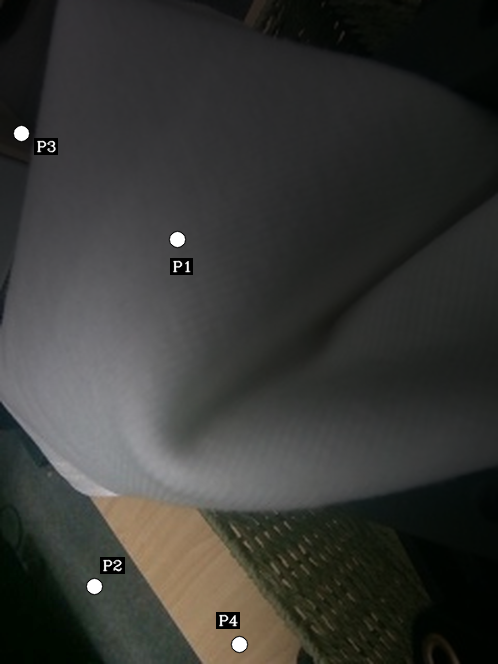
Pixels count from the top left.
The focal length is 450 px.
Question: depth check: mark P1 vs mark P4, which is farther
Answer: mark P4

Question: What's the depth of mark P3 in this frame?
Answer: 5.0 feet

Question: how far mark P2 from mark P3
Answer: 4.9 feet

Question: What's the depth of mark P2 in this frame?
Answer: 4.6 feet

